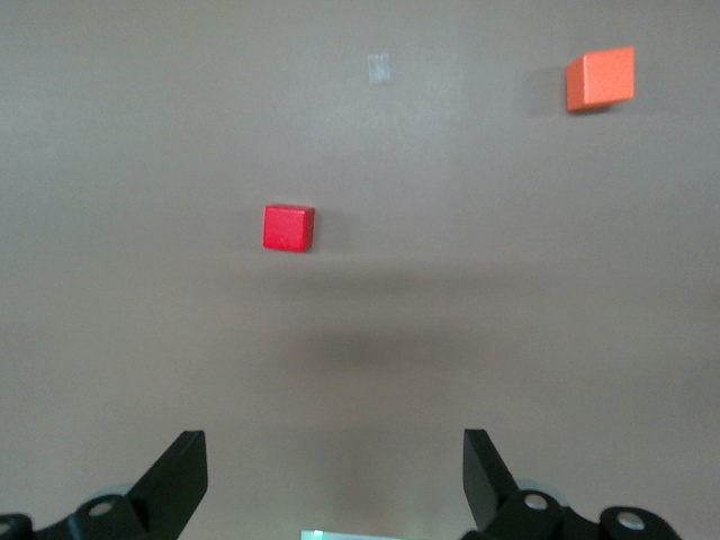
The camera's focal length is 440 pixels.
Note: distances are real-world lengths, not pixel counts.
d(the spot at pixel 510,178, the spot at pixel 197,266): 40.1 centimeters.
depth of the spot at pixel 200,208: 54.3 centimeters.
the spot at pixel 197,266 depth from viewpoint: 55.9 centimeters.
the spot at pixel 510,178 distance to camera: 50.9 centimeters.
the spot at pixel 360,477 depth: 60.7 centimeters.
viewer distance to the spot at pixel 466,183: 51.4 centimeters.
